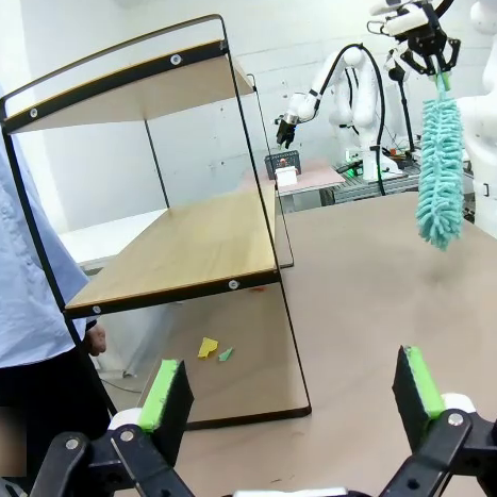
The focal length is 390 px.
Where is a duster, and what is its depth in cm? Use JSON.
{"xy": [441, 168], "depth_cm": 53.2}
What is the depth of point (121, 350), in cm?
204.1
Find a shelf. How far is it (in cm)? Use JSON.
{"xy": [186, 248], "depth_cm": 41.5}
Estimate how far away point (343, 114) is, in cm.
252.5
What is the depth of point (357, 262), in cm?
67.9
